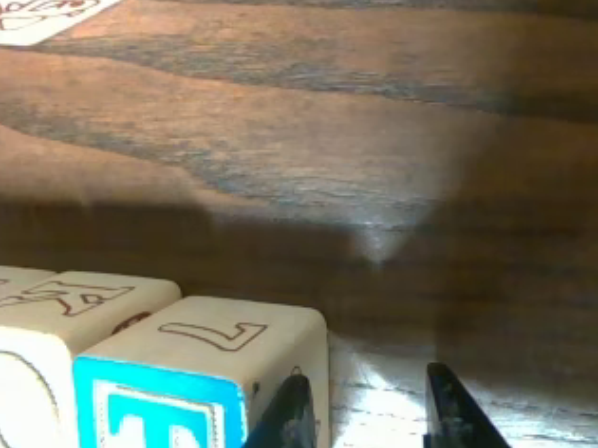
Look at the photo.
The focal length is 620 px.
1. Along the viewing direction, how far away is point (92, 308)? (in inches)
4.2 inches
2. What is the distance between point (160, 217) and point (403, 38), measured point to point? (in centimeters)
5.8 centimeters
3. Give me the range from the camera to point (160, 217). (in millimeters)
123 millimeters
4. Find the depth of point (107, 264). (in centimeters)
13.0 centimeters
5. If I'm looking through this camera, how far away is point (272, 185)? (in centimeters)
11.1 centimeters
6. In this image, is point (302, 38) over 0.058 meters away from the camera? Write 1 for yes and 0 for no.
1
